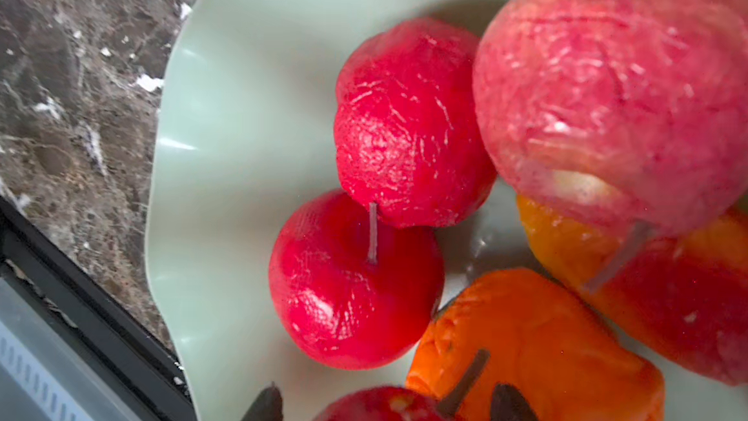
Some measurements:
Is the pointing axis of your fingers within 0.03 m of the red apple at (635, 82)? No.
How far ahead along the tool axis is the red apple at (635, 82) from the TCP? About 0.8 cm.
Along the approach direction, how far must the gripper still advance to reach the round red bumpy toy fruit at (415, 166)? About 4.1 cm.
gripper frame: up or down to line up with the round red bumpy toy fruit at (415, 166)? Up.
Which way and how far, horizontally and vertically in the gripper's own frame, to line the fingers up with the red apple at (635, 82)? Right by 4.2 cm, up by 6.6 cm.
